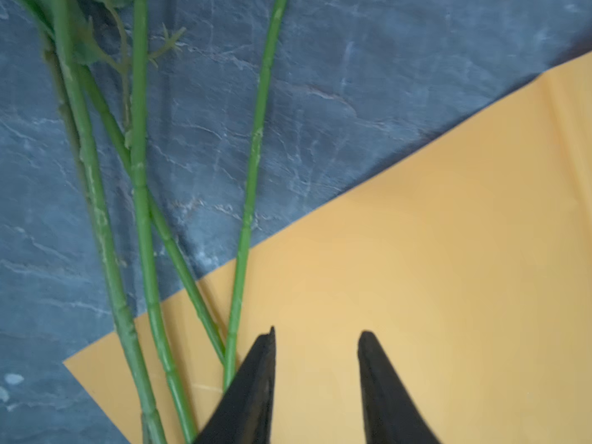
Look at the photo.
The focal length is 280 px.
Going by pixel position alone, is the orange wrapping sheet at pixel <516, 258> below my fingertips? No.
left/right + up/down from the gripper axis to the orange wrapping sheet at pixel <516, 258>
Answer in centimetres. 12 cm to the right, 2 cm down.
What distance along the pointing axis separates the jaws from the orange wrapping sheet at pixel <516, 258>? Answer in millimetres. 70 mm.
